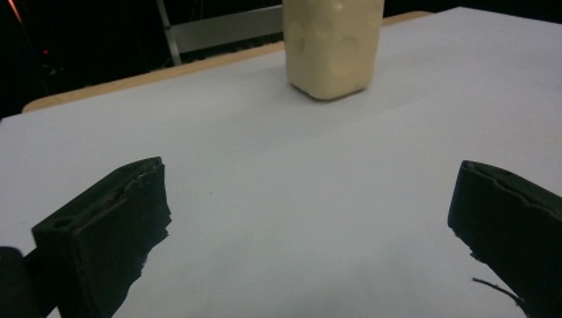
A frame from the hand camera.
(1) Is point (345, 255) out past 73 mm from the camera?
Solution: yes
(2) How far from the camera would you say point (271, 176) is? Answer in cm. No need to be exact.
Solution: 23 cm
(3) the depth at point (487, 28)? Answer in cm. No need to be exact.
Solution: 49 cm
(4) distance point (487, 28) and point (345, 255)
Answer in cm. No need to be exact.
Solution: 52 cm
